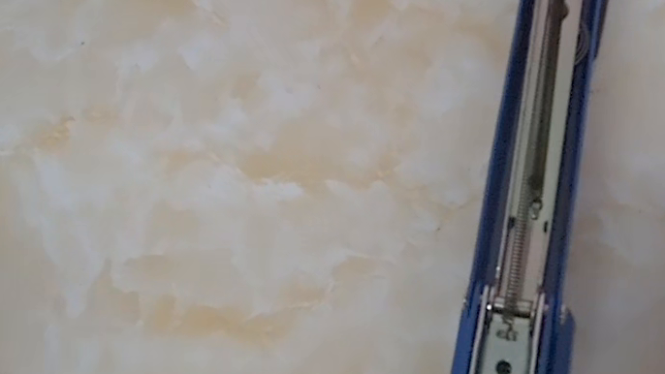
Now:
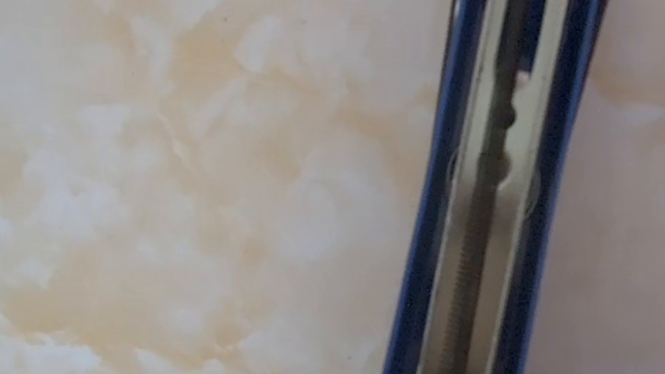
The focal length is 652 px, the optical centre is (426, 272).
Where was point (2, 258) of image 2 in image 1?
[240, 135]
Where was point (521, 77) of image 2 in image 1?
out of view
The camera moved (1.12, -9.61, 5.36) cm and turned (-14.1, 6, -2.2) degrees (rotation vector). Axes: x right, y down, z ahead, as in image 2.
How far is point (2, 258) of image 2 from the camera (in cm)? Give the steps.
Same point in image 1: (240, 135)
Lens distortion: small, but non-square pixels can throw off triangulation
Depth ~ 14.5 cm
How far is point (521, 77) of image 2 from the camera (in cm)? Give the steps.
Same point in image 1: out of view, so can't triangulate
Depth ~ 11.4 cm
